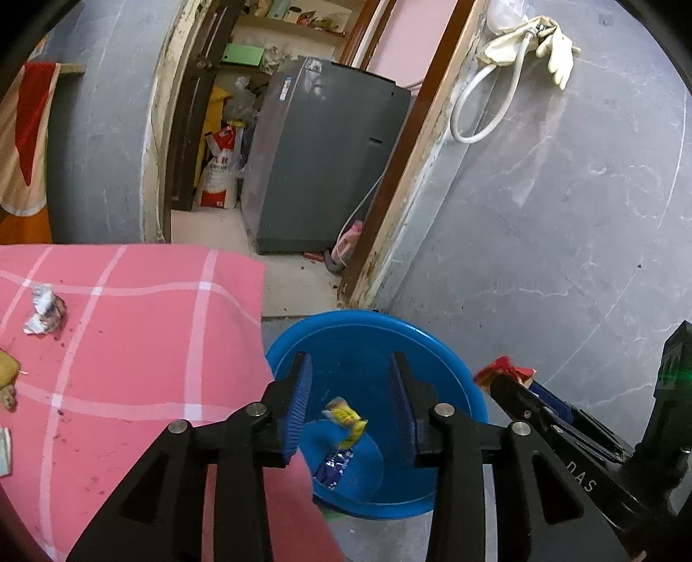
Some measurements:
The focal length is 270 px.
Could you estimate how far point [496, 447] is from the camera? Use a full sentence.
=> The depth of point [496, 447] is 6.1 centimeters.
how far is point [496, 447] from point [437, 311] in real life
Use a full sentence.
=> A string stretched from point [437, 311] to point [496, 447] would measure 78.2 centimeters.
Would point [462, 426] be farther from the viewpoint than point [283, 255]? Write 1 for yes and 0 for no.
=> 0
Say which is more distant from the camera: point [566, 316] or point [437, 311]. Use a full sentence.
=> Measured from the camera, the farther of point [566, 316] and point [437, 311] is point [437, 311].
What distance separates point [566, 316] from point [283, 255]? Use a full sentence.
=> Measured in 3D, the distance from point [566, 316] to point [283, 255] is 108.6 centimeters.
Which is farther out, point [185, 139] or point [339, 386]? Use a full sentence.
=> Comparing point [185, 139] with point [339, 386], the object at greater depth is point [185, 139].
